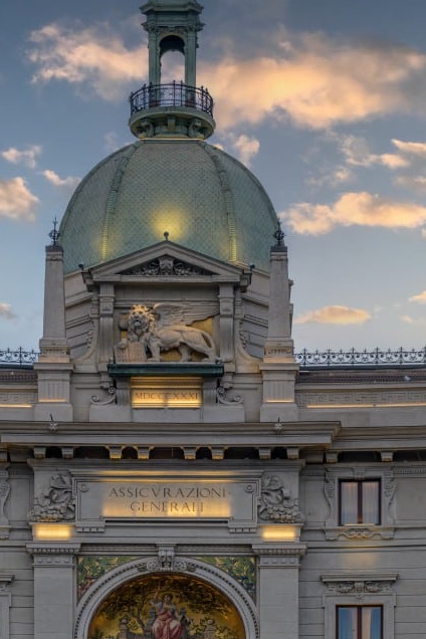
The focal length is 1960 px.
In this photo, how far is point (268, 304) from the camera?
249ft

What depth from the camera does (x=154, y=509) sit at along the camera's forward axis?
2738 inches

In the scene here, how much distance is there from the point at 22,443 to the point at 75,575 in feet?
16.6

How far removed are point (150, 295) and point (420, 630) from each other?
50.5 ft

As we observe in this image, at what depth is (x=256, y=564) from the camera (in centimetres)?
6926

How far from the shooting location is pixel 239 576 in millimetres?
69295

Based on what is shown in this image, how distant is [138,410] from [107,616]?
25.1 feet

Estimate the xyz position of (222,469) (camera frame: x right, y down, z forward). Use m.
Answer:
(0.34, 5.34, 69.71)

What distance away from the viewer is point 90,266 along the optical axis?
249ft

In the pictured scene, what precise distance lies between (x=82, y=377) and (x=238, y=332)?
5.86 m

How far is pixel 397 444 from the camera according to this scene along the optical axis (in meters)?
69.7

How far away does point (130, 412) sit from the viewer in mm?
70008

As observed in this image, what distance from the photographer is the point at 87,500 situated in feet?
228

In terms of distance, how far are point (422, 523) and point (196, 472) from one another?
824 cm

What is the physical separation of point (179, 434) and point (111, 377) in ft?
10.8

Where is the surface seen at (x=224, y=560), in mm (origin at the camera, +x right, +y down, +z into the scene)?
(413, 8543, 69488)

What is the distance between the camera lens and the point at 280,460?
69639 millimetres

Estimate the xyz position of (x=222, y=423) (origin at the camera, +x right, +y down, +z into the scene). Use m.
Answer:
(0.34, 3.68, 69.45)
